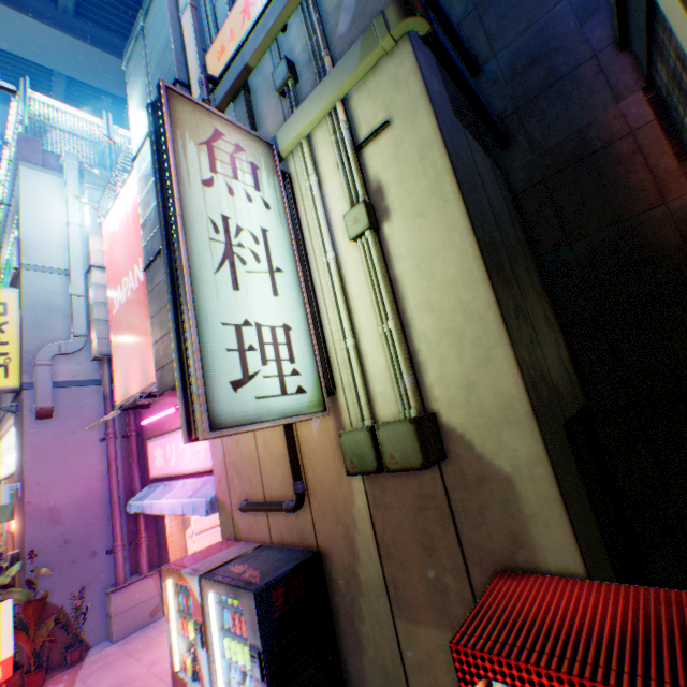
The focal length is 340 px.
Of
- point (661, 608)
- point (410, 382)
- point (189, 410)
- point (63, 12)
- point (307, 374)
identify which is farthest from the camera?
point (63, 12)

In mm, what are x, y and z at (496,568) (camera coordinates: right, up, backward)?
(1218, -1790, -2734)

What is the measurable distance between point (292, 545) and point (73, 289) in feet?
28.8

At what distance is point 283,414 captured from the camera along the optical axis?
10.4ft

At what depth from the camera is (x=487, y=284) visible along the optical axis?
111 inches

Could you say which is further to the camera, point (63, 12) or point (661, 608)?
point (63, 12)

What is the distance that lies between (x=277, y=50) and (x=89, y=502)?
9.74 m

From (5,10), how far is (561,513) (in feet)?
82.5

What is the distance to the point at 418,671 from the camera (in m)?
3.17

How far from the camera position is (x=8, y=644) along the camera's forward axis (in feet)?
19.5

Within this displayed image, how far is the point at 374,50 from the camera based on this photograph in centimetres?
339

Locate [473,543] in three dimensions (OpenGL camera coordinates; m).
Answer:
(1.08, -1.66, -2.86)

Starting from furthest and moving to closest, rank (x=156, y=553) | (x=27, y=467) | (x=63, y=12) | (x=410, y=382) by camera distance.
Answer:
(x=63, y=12), (x=156, y=553), (x=27, y=467), (x=410, y=382)

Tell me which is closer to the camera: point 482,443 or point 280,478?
point 482,443

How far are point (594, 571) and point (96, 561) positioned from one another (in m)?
9.66

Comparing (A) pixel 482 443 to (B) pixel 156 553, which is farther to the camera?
(B) pixel 156 553

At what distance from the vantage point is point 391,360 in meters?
3.36

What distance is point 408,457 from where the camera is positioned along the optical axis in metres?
2.86

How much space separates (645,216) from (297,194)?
4.24m

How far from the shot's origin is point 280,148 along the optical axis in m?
4.34

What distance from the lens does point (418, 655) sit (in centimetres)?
317

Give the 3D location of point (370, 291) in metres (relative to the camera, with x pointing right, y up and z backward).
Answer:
(0.29, 0.55, -3.62)

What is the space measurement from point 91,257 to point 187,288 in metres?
8.62
